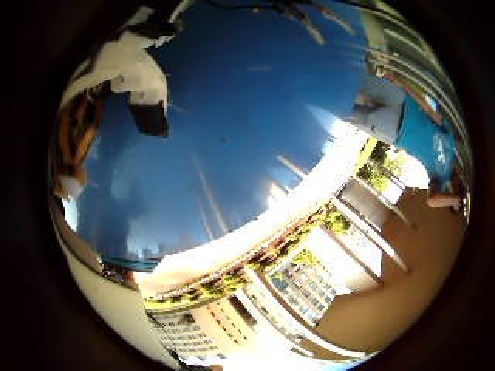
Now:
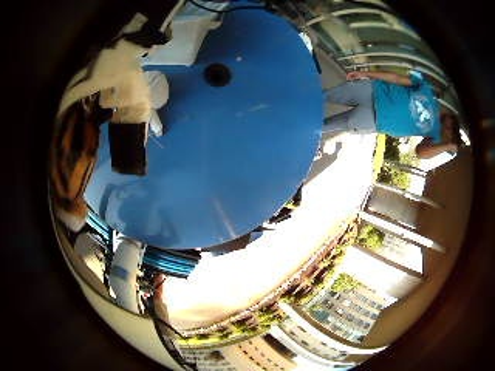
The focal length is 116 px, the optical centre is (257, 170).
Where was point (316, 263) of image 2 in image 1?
[284, 236]
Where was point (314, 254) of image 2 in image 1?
[284, 227]
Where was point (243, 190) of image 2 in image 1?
[221, 190]
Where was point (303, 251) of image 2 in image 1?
[274, 222]
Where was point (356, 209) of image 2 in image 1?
[330, 194]
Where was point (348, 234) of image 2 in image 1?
[318, 215]
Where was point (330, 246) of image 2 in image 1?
[299, 222]
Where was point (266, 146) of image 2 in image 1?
[285, 108]
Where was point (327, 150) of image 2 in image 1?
hidden
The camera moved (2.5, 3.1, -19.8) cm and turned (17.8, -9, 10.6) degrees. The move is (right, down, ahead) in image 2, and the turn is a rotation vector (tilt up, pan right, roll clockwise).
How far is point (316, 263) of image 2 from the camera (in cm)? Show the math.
In image 1: (284, 236)
Lens distortion: too large to triangulate
Depth by eye: about 308.5 cm
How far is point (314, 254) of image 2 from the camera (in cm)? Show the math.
In image 1: (284, 227)
Lens distortion: too large to triangulate
Depth by eye: about 304.7 cm
